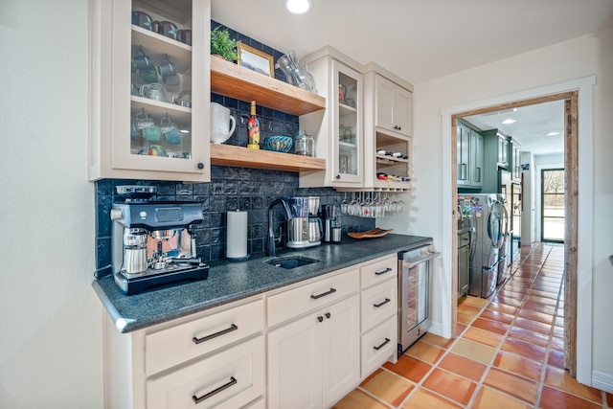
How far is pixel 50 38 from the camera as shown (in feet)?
4.06

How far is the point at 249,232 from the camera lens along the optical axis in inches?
75.0

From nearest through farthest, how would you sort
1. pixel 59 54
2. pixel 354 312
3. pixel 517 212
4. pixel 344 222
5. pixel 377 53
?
pixel 59 54
pixel 354 312
pixel 377 53
pixel 344 222
pixel 517 212

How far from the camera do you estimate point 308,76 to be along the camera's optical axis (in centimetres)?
200

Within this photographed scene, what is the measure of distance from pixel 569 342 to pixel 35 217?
3.27 m

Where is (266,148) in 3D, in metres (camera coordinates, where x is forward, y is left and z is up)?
(1.93, 0.28, 0.39)

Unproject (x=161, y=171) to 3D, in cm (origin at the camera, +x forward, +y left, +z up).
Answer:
(125, 66, 15)

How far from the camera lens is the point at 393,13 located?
1632 millimetres

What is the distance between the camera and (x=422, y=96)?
2650mm

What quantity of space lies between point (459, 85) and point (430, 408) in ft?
8.08

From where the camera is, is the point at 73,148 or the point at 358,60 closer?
the point at 73,148

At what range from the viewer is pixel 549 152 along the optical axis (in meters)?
6.78

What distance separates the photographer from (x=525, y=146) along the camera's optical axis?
230 inches

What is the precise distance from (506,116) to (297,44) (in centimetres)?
322

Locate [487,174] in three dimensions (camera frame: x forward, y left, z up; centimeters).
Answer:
(432, -283, 47)

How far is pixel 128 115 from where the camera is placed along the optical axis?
117cm

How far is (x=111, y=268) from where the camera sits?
136 centimetres

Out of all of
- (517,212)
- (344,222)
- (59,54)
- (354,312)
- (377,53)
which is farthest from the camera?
(517,212)

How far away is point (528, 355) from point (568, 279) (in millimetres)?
725

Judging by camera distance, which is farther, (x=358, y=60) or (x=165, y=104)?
(x=358, y=60)

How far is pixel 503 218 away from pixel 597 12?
274 cm

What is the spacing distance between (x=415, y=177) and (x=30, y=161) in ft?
8.88
